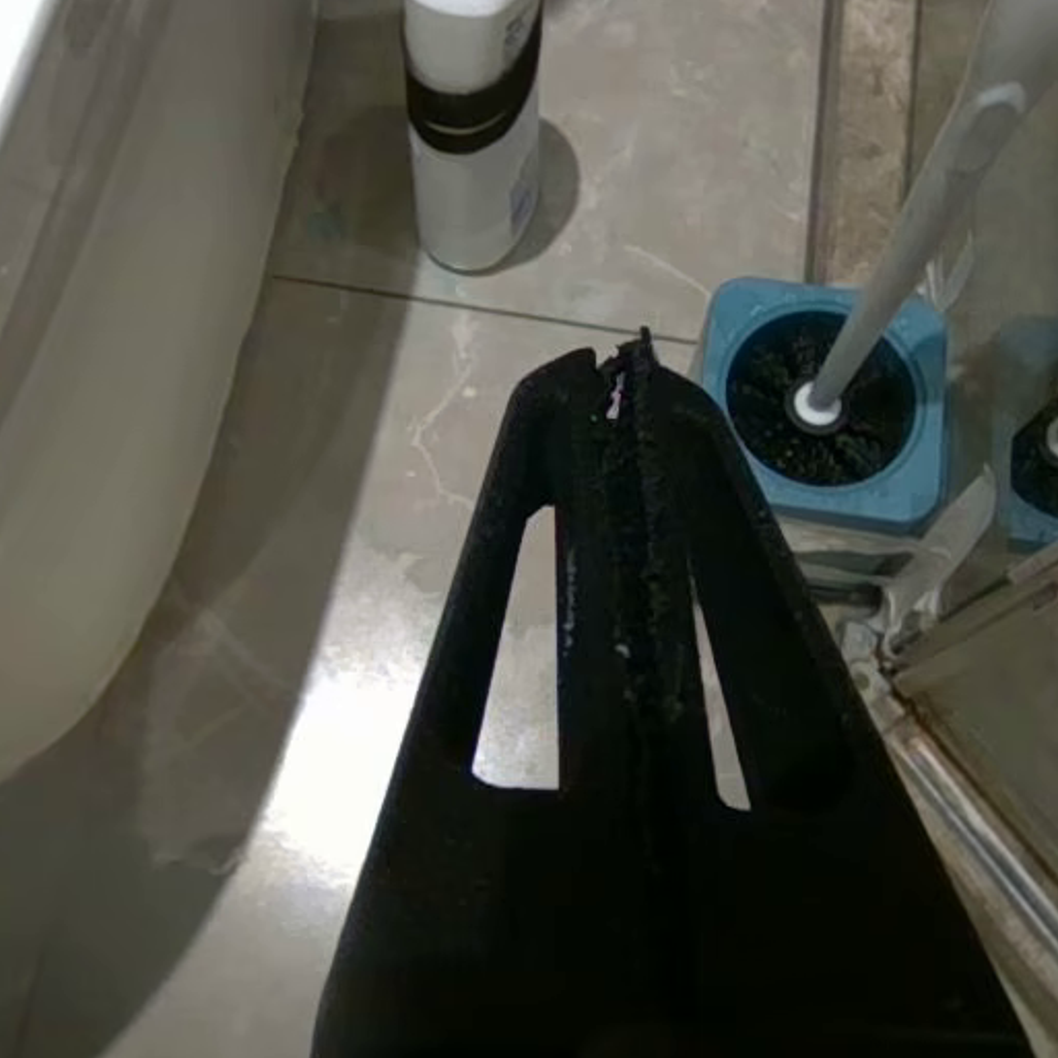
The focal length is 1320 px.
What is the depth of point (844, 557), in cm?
59.1
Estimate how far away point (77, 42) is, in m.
0.35
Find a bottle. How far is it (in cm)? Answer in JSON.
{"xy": [475, 46], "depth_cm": 56.7}
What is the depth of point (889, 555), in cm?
58.4
